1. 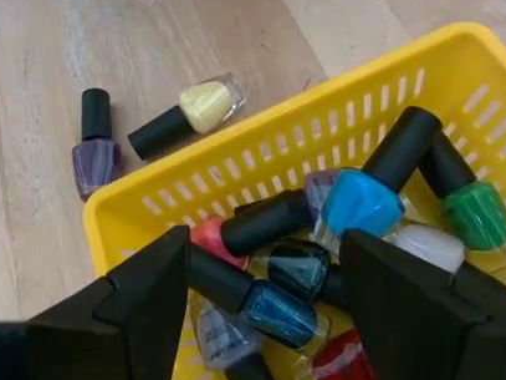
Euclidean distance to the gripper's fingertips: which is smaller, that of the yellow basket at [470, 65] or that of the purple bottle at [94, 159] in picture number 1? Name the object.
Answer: yellow basket
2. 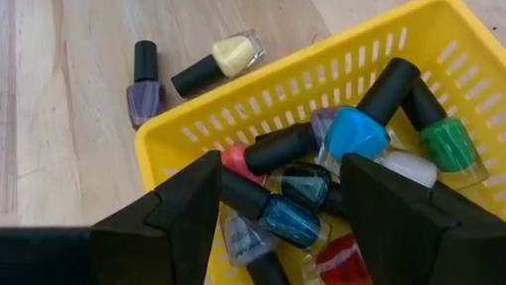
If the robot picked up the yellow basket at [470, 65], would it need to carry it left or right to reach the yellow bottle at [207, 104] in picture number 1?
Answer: left
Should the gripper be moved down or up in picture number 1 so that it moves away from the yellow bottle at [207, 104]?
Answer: down
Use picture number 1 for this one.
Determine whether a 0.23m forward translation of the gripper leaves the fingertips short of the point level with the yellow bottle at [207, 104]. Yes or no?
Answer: no
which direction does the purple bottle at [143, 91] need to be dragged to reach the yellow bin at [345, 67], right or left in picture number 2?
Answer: right
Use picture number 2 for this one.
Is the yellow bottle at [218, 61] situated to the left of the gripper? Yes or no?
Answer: yes
